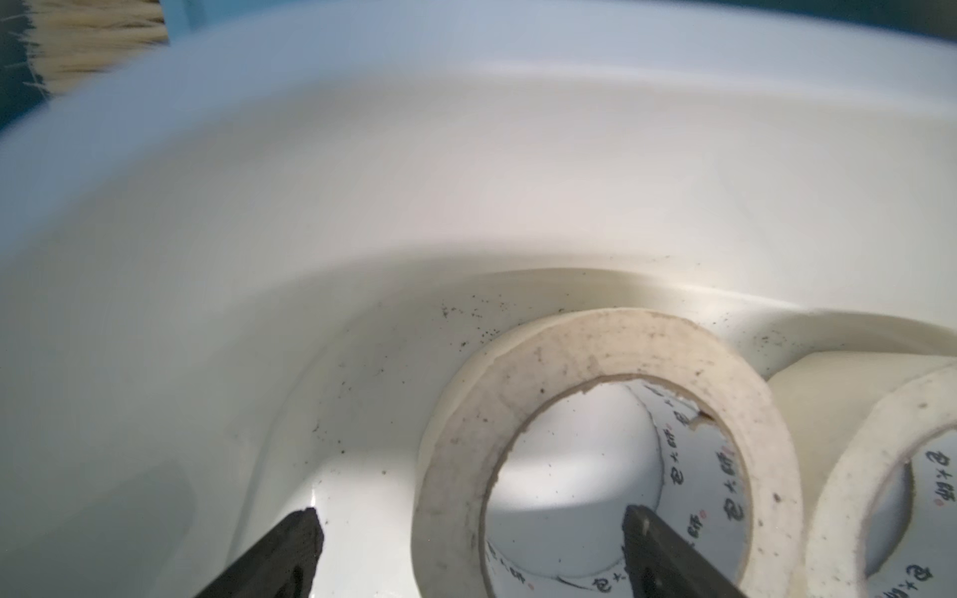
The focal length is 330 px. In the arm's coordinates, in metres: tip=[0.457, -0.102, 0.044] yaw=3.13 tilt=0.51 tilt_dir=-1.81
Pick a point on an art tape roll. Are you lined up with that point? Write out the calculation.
Art tape roll: at (729, 497)
Where the gripper would land: (474, 501)
Gap right in the picture: about 0.082 m
Gap up in the picture: about -0.006 m
Picture right, in the arm's axes = (cos(yaw), sin(yaw)) = (cos(3.13), sin(3.13)) = (-1.000, 0.012)
Picture up, in the arm's axes = (-sin(yaw), cos(yaw)) = (-0.012, -1.000)
Move = gap right * picture right + gap up * picture up = 0.082 * (-1.000, 0.012) + (-0.006) * (-0.012, -1.000) = (-0.082, 0.007) m
Goal = tip + move = (0.457, -0.102) + (-0.082, 0.007) = (0.375, -0.095) m
Length of the move = sqrt((-0.082)^2 + 0.007^2) = 0.082 m
Lined up (within 0.02 m)? 0.082 >= 0.02, so no
